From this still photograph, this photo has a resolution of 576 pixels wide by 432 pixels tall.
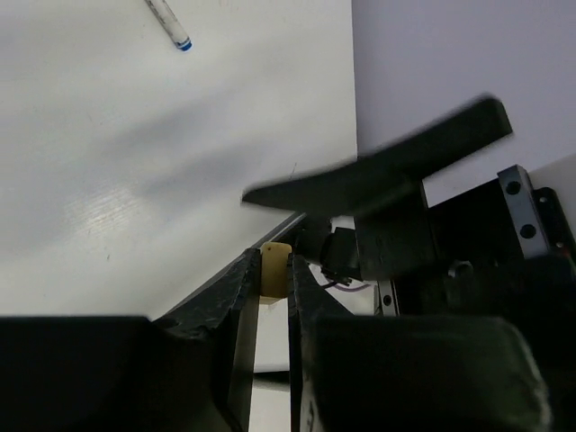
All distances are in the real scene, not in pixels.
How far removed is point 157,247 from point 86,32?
0.223 meters

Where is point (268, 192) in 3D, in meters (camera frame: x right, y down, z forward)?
(-0.009, -0.013, 0.171)

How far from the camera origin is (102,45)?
0.317 meters

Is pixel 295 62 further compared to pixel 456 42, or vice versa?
pixel 456 42

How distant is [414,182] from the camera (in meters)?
0.176

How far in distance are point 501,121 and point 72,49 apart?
33.1 cm

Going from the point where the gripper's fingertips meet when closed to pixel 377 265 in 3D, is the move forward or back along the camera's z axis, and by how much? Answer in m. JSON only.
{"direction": "forward", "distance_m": 0.051}

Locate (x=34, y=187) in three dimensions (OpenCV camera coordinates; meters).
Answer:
(-0.217, -0.027, 0.299)

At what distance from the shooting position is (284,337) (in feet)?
2.250

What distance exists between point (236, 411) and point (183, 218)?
1.212 ft

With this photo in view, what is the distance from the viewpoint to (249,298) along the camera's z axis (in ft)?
0.350

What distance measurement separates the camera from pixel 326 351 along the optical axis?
0.115ft

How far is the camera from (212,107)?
0.430m

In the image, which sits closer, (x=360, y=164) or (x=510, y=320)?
(x=510, y=320)

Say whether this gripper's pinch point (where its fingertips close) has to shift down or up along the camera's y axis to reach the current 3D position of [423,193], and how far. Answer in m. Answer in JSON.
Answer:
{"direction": "up", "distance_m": 0.031}

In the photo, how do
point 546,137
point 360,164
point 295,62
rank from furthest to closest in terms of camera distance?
point 546,137 → point 295,62 → point 360,164

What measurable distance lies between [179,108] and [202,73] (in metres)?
0.051

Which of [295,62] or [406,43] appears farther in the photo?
[406,43]

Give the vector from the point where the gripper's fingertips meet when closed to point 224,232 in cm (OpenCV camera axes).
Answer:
(-8.2, 0.2, 34.3)

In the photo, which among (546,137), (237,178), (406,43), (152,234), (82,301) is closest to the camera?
(82,301)

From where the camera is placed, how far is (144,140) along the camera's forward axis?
1.212 feet

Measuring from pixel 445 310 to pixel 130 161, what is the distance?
323 mm

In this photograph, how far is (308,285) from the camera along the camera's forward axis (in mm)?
103

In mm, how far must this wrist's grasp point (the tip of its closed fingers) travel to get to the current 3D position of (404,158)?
77

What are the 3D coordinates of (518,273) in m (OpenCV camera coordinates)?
(0.093, 0.022, 0.141)

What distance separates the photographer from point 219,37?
16.33 inches

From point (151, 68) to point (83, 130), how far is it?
0.094 metres
